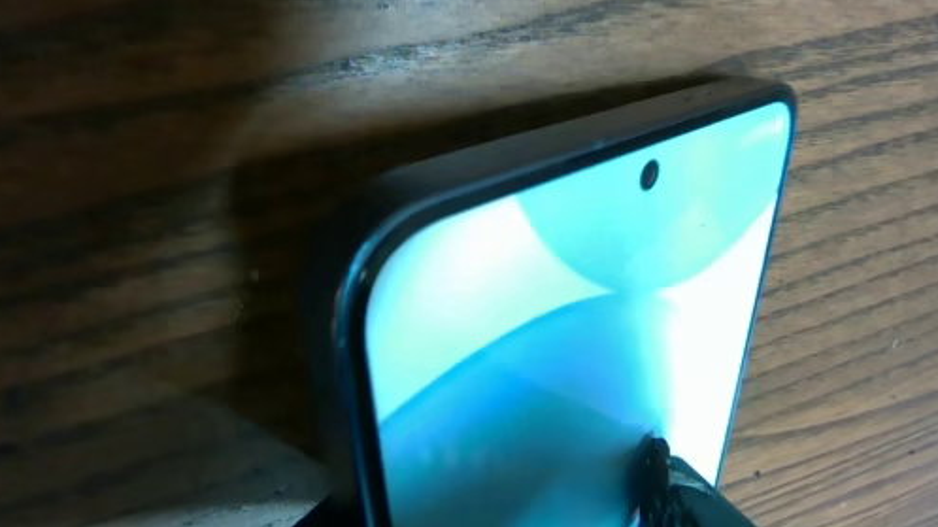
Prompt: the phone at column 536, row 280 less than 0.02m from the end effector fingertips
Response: nope

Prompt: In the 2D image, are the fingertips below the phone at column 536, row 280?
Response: yep

